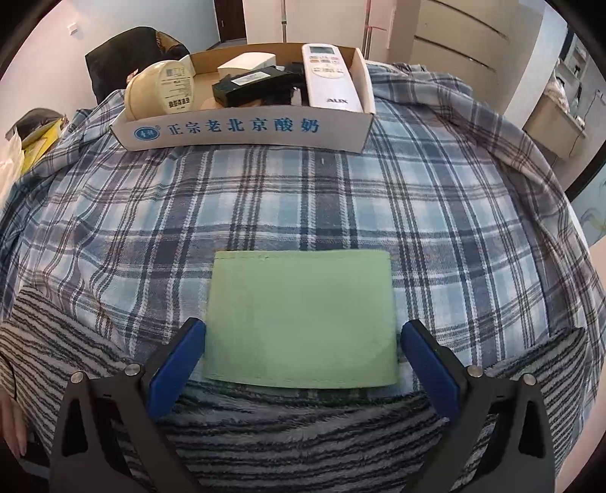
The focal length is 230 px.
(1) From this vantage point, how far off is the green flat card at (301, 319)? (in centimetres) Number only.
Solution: 10.8
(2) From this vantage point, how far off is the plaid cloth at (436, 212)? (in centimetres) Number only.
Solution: 14.5
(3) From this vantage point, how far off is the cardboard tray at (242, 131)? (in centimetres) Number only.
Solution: 15.6
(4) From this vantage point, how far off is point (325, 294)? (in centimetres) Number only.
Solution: 11.2
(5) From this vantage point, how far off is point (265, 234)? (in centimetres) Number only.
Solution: 13.6
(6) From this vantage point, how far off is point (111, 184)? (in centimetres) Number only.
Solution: 16.2
